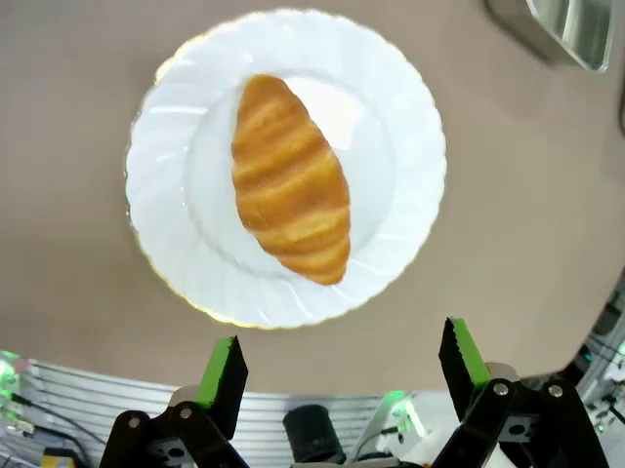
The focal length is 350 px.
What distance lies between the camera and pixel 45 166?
18.6 cm

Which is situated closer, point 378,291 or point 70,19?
point 70,19

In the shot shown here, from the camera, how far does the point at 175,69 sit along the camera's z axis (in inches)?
7.02

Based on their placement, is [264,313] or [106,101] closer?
[106,101]

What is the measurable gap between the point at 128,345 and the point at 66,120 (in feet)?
0.602

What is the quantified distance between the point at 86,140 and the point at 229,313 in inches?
6.24

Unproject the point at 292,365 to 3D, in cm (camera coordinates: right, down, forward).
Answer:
(-1.9, 11.6, 31.4)

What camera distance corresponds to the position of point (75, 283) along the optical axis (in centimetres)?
22.5

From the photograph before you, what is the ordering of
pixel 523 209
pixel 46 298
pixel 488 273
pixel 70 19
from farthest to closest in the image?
pixel 488 273, pixel 523 209, pixel 46 298, pixel 70 19

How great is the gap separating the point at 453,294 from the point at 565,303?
9.67 inches

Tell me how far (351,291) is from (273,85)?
0.539 ft

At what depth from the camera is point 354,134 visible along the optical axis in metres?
0.230

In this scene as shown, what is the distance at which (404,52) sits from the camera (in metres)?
0.221

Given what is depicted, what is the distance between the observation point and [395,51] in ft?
0.675

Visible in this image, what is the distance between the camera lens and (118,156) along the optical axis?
0.201 m

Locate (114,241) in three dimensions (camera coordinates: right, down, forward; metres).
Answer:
(-0.139, 0.001, 0.222)

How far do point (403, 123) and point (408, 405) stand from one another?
0.516 meters

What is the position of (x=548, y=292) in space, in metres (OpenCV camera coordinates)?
(0.306, 0.068, 0.387)

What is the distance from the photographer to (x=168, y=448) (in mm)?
87

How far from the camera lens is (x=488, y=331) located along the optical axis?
1.243 ft

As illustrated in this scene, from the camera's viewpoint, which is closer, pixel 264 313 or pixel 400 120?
pixel 400 120

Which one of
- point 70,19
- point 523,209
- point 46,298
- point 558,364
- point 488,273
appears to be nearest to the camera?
point 70,19

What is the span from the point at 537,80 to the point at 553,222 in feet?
0.533
